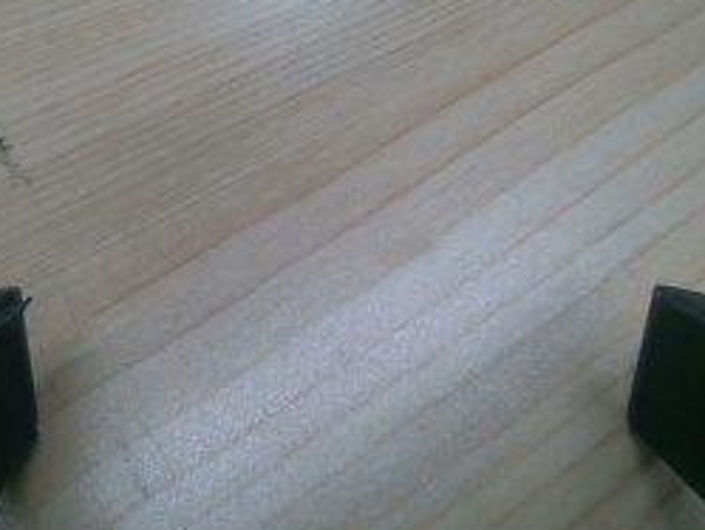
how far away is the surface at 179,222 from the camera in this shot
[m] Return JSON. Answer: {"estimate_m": 0.110}
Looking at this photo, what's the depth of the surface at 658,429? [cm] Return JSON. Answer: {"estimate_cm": 9.5}
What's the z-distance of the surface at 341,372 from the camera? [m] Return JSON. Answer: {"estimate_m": 0.101}
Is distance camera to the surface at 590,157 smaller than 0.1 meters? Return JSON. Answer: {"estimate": false}
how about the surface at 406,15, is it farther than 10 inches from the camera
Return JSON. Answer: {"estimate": false}
